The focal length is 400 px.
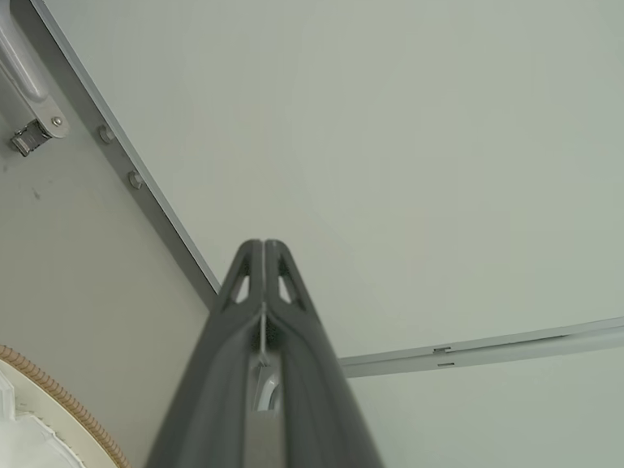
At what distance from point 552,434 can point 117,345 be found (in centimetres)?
101.2

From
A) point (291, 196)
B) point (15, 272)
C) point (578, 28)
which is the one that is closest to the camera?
point (15, 272)

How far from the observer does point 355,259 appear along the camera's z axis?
77.1cm

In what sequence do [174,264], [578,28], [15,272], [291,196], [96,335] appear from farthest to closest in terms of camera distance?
1. [174,264]
2. [291,196]
3. [96,335]
4. [578,28]
5. [15,272]

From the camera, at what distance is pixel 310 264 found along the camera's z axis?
30.72 inches

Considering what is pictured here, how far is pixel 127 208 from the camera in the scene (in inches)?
28.62

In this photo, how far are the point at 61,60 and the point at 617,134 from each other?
0.871m

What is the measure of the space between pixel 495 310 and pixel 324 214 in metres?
0.388

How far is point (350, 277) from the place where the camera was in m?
0.796

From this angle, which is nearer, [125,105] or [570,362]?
[125,105]

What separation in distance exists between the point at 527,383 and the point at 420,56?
2.436 ft

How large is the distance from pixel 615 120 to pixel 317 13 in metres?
0.430

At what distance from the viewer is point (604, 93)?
56.7 cm

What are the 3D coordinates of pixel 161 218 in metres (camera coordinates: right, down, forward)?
(-0.325, -0.034, 0.826)

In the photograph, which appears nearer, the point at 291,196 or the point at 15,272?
the point at 15,272

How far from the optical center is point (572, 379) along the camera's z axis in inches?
35.61

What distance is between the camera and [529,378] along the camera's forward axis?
0.914 metres

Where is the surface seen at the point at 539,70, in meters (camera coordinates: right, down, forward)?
(0.296, -0.216, 0.557)

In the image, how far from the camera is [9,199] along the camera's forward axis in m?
0.490

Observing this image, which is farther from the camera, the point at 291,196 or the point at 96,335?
the point at 291,196

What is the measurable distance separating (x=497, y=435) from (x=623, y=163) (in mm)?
723

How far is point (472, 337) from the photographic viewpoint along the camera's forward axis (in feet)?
2.849

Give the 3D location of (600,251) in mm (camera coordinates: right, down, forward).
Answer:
(476, 28, 723)
